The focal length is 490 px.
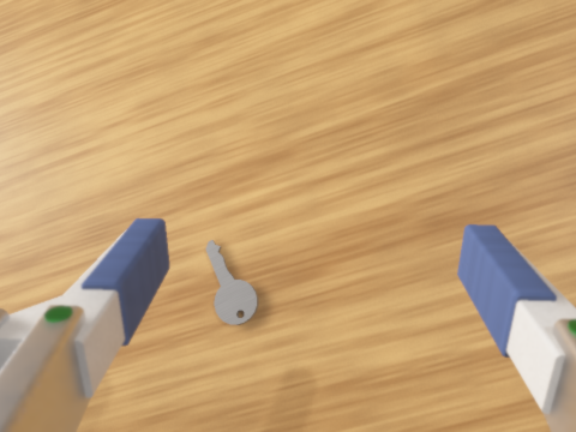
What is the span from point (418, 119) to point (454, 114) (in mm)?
17

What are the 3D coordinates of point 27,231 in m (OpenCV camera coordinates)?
(-0.151, 0.009, 0.282)

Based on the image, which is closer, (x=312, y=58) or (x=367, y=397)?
(x=367, y=397)

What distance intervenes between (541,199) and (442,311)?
0.069 meters

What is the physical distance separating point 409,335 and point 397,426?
0.039m

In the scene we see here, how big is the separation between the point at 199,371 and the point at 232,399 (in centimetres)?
2.1

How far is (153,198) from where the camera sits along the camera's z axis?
0.883 feet

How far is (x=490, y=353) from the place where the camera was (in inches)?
8.35

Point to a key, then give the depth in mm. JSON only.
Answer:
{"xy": [231, 291], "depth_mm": 242}

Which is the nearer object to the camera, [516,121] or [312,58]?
[516,121]

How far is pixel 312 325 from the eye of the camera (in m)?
0.232

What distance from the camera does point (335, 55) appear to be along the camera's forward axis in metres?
0.267

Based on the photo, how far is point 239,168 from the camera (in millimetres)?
262

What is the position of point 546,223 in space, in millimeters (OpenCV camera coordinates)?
(117, 3, 221)

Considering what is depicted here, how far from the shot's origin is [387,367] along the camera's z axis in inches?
8.65

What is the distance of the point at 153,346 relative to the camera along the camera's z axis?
0.247 metres

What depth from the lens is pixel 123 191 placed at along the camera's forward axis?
275 millimetres
